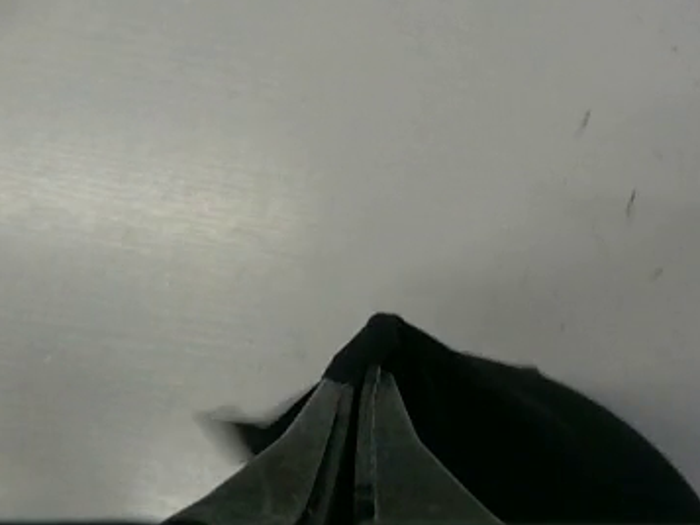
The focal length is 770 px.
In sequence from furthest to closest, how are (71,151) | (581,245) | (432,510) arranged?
(71,151) > (581,245) > (432,510)

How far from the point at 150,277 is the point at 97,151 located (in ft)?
0.185

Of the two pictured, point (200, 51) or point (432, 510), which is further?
point (200, 51)

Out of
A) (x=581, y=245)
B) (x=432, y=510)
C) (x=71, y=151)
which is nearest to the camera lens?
(x=432, y=510)

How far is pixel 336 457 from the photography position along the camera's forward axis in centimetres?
9.9

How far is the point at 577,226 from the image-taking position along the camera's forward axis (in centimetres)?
29.9

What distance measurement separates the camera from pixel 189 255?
31.6cm

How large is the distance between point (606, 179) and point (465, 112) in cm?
6.1

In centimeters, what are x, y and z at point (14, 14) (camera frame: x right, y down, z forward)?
(-14.0, -10.3, 33.1)

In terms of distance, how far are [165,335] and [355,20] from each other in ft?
0.488

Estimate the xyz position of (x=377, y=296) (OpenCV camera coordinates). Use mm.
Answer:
(11, 14, 306)

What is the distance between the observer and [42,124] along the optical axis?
0.327 meters

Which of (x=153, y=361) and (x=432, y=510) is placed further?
(x=153, y=361)

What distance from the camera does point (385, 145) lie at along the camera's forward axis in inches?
12.19

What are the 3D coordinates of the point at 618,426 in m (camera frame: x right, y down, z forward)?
(0.104, 0.063, 0.291)

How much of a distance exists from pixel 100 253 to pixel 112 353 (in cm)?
4.1

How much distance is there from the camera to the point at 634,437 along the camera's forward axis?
0.290 m

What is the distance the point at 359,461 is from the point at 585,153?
9.16 inches

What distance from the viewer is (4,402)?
321mm

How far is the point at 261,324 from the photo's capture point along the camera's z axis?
0.311 metres

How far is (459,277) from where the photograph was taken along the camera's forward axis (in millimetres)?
303

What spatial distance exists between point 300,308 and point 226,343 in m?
0.033
